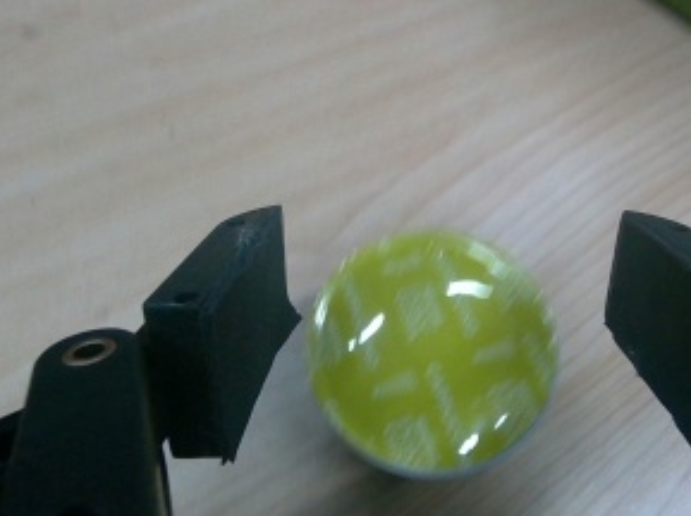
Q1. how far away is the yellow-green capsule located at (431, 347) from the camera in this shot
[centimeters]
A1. 10.8

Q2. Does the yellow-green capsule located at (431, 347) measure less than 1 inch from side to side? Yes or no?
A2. no

